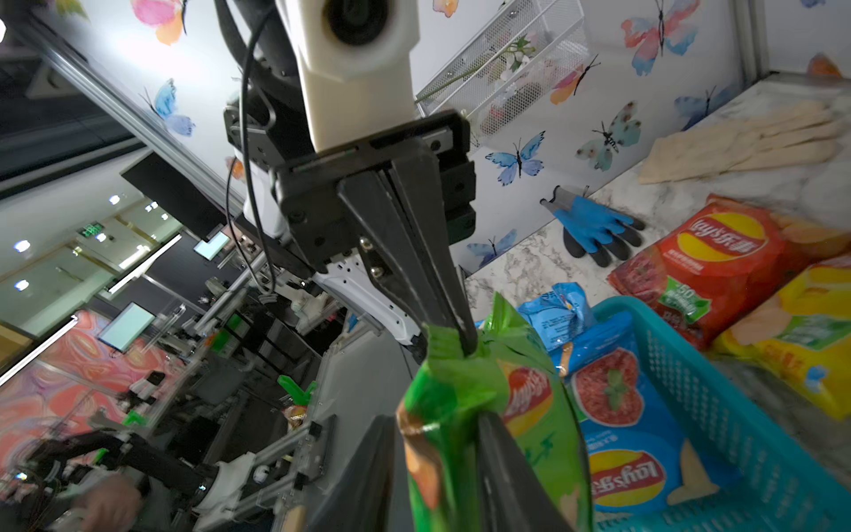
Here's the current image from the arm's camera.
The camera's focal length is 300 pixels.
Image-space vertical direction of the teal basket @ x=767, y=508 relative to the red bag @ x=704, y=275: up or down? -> Down.
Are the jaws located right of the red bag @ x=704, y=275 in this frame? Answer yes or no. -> No.
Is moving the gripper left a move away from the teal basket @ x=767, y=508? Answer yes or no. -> Yes.
